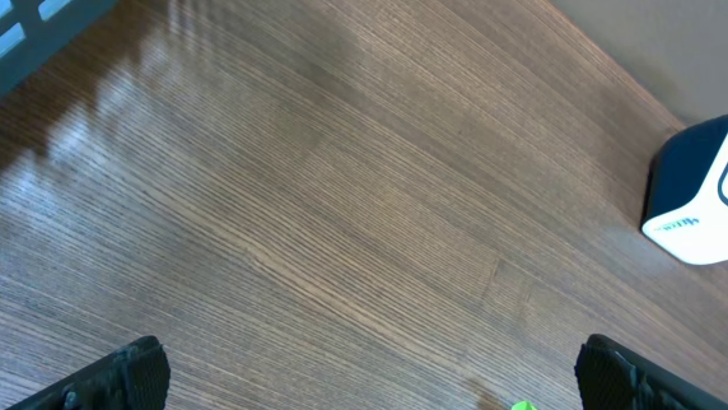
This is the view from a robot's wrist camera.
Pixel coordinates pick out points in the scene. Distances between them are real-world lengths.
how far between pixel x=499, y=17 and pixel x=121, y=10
312 mm
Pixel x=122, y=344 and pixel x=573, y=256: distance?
334 mm
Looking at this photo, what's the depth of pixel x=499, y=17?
388 mm
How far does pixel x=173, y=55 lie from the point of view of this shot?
262 mm
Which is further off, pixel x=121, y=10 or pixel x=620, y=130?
Pixel x=620, y=130
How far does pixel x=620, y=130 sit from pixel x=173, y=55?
413 mm
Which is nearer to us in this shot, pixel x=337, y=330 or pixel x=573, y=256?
Pixel x=337, y=330
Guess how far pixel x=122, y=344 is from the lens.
213 mm
